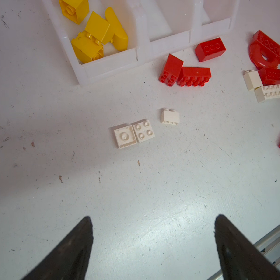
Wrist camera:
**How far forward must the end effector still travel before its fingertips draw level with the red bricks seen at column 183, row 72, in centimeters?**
26

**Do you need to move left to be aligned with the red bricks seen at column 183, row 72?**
no

